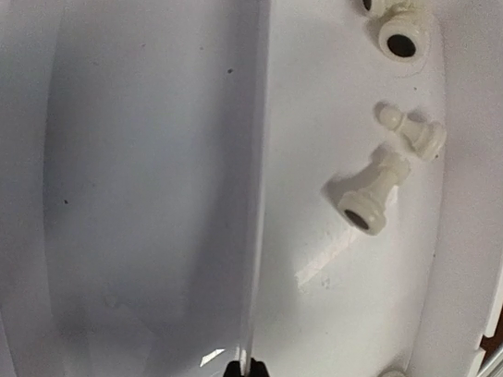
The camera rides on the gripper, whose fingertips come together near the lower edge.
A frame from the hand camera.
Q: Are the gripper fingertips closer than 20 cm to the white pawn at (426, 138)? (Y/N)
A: Y
